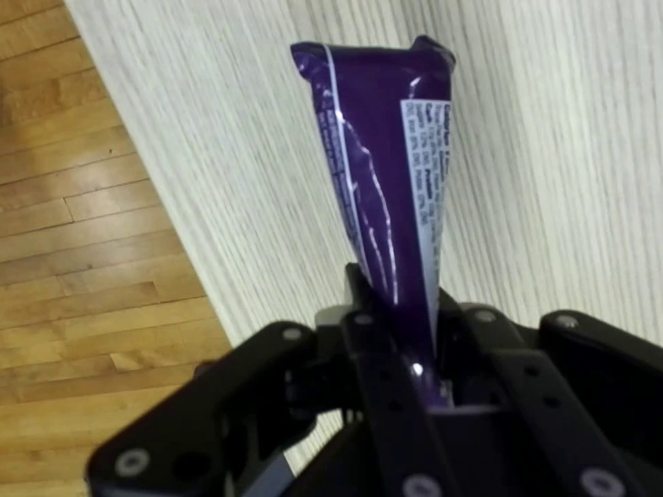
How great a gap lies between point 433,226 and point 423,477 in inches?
2.65

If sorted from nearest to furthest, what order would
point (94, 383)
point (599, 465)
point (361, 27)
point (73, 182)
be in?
point (599, 465), point (361, 27), point (73, 182), point (94, 383)

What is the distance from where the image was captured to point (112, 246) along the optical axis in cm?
114.8

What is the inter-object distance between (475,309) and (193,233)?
0.561 feet

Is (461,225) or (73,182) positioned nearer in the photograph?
(461,225)

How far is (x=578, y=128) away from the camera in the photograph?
0.22m

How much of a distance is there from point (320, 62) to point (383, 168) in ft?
0.09

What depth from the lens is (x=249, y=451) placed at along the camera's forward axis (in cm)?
10.3

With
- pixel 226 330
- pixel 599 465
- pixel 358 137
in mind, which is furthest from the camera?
pixel 226 330

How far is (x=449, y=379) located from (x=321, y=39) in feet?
0.51

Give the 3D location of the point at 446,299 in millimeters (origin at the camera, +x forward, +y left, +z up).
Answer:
(141, -31, -14)

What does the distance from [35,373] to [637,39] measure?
4.981 feet

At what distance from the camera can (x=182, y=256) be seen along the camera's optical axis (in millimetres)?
1142

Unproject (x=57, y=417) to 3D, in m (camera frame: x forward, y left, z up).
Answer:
(1.386, 0.777, -0.482)

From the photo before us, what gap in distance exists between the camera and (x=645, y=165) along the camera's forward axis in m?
0.23

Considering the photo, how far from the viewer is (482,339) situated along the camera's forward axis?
11.8cm

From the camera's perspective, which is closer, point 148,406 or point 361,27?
point 361,27

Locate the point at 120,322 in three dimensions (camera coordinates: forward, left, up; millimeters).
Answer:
(1235, 529, -186)

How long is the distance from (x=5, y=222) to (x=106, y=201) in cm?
27.6

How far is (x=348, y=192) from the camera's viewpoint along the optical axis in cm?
12.5

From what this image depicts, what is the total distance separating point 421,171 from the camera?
0.12 metres

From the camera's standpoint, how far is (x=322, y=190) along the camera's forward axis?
24.7 centimetres

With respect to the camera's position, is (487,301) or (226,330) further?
(226,330)
